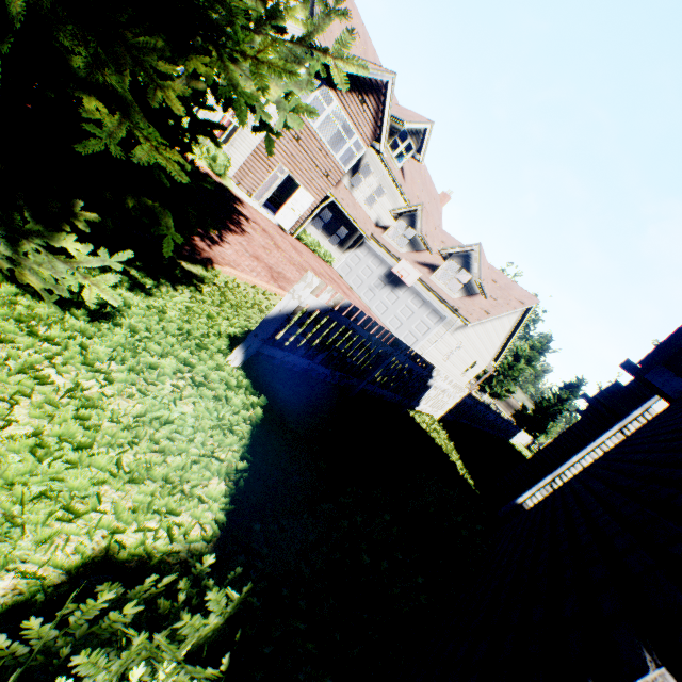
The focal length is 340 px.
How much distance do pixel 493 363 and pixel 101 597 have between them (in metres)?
28.7

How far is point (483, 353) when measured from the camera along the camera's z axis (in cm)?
2450

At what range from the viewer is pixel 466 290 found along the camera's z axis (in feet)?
64.6

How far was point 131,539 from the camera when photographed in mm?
1992

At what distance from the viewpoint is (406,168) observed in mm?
24500

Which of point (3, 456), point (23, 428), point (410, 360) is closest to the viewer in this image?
point (3, 456)

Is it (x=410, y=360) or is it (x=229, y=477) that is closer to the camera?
(x=229, y=477)

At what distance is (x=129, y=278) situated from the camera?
474 centimetres

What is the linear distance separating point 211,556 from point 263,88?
11.0 feet

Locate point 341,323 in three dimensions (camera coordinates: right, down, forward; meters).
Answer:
(0.01, -0.23, 4.50)

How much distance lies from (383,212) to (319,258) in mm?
5778

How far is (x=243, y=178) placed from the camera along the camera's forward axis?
1645 centimetres

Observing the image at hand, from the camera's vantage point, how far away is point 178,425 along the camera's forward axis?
282cm

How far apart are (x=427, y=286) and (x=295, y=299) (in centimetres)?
1761

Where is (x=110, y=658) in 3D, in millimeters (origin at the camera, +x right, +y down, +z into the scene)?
(-891, 1225, 1317)

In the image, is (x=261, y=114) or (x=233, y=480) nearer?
(x=233, y=480)

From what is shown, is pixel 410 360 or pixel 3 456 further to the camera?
pixel 410 360

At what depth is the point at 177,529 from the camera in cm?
217

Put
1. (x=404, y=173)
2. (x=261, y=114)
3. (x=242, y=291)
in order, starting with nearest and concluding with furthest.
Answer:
1. (x=261, y=114)
2. (x=242, y=291)
3. (x=404, y=173)

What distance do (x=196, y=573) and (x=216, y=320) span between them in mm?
3527

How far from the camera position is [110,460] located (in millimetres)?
2162

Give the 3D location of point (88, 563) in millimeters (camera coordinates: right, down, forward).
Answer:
(-1335, 1177, 1807)

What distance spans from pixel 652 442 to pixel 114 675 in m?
3.51
